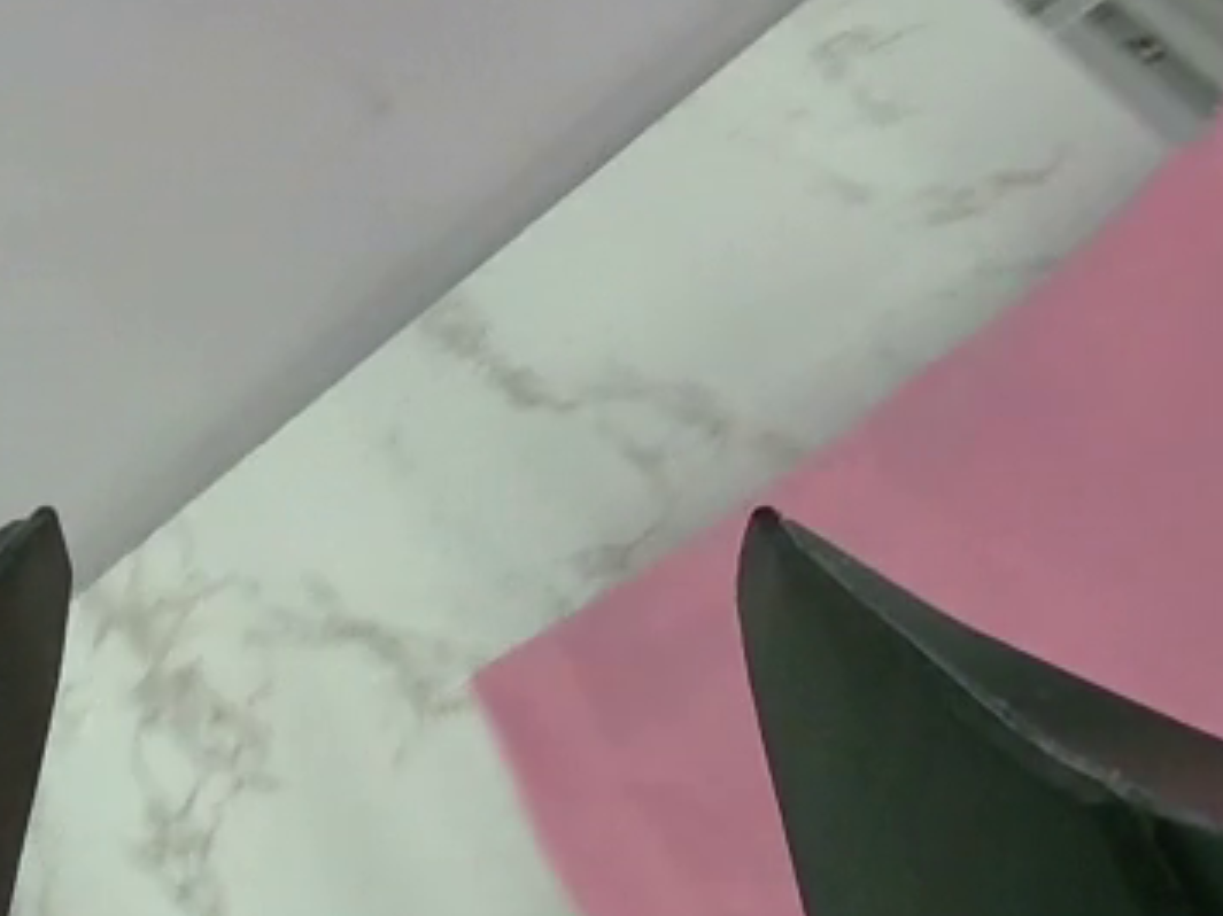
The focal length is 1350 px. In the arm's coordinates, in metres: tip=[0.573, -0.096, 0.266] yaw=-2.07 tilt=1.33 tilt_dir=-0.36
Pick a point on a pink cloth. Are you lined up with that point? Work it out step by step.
Pink cloth: at (1217, 480)
Where the gripper would land, going straight down: (894, 788)
Offset right in the picture: about 0.086 m
Offset up in the picture: about 0.043 m
Picture right, in the arm's axes = (cos(yaw), sin(yaw)) = (cos(-2.07), sin(-2.07)) = (-0.479, -0.878)
Picture up, in the arm's axes = (-sin(yaw), cos(yaw)) = (0.878, -0.479)
Move = offset right * picture right + offset up * picture up = 0.086 * (-0.479, -0.878) + 0.043 * (0.878, -0.479) = (-0.003, -0.096) m
Goal = tip + move = (0.573, -0.096) + (-0.003, -0.096) = (0.570, -0.192) m
Distance to move = sqrt((-0.003)^2 + (-0.096)^2) = 0.096 m
Lined up (within 0.02 m)? 0.096 >= 0.02, so no
